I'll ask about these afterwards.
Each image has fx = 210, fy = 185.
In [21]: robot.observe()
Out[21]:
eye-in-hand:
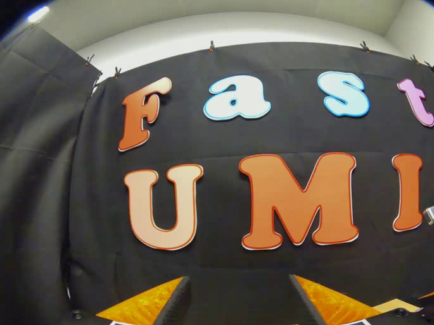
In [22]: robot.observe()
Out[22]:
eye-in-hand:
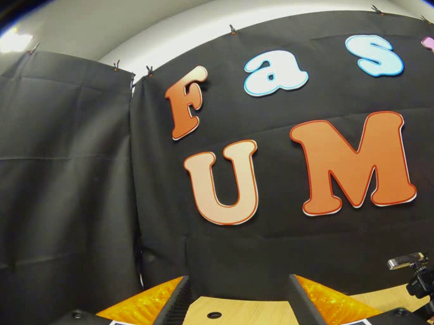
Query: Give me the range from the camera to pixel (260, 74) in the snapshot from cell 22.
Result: Estimated at 645 millimetres.
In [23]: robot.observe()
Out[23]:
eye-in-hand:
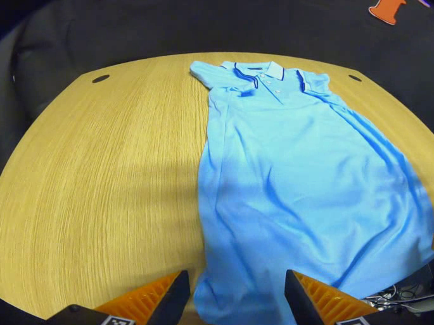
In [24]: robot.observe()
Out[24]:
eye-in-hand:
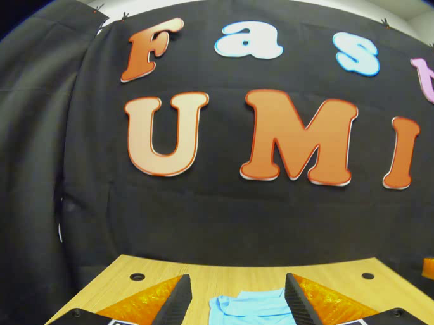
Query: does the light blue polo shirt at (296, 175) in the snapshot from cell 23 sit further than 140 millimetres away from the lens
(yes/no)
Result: Yes
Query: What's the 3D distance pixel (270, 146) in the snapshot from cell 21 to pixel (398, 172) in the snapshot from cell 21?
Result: Estimated: 450 millimetres.
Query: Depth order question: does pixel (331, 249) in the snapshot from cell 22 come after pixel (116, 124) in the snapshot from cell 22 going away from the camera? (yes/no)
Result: No
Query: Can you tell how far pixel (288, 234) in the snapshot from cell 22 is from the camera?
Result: 562 millimetres or so.
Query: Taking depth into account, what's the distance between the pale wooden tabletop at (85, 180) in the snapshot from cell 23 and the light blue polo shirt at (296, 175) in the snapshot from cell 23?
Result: About 266 millimetres.
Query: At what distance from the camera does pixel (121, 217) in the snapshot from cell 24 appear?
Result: It's roughly 697 millimetres from the lens.
